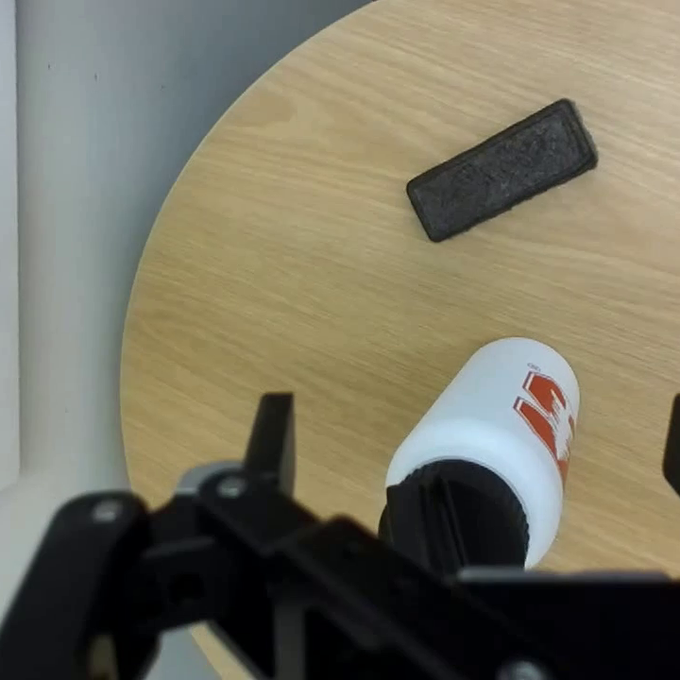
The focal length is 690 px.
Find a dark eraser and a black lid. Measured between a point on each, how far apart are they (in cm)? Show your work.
Dark eraser: at (537, 154), depth ~ 46.1 cm
Black lid: at (453, 520), depth ~ 30.2 cm
Gap in the image plane ~ 21.8 cm
Depth gap = 46.1 - 30.2 = 15.9 cm
Straight-line distance = sqrt(gap in the image plane**2 + depth gap**2) = sqrt(21.8**2 + 15.9**2) = 27.0 cm
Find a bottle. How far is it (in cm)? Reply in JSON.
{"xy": [475, 480], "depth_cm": 31.3}
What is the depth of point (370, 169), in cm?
52.7
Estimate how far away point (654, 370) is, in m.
0.490
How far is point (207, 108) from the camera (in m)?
0.725
